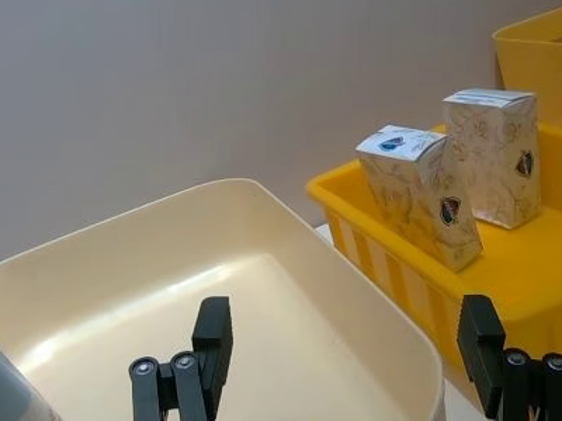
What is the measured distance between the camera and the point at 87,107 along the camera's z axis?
1.432 ft

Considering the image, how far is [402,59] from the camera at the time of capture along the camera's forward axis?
19.93 inches

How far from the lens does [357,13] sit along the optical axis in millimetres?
479

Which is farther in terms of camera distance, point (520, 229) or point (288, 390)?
point (520, 229)

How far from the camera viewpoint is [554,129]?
0.39 m

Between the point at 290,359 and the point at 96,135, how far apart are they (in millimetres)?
233

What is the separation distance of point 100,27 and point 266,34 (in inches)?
5.05

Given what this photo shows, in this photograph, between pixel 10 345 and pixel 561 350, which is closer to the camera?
pixel 561 350

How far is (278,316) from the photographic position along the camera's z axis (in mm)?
405

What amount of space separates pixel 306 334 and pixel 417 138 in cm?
15.1

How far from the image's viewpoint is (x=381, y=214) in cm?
39.9

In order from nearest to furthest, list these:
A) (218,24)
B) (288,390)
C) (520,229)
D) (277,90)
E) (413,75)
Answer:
(288,390) < (520,229) < (218,24) < (277,90) < (413,75)

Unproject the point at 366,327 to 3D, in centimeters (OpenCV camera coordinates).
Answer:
(4.6, 6.3, 29.3)

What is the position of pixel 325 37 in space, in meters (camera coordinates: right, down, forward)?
(0.039, -0.150, 0.476)

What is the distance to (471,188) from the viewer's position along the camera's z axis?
432 millimetres

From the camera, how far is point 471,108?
0.40 meters

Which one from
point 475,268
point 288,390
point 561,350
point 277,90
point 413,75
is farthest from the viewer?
point 413,75

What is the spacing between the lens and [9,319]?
17.67 inches

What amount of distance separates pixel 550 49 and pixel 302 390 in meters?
0.34

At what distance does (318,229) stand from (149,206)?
0.16 metres

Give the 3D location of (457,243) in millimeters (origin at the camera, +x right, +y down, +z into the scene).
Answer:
(121, 23, 370)

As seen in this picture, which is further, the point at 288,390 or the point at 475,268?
the point at 475,268

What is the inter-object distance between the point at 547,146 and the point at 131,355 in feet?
1.14
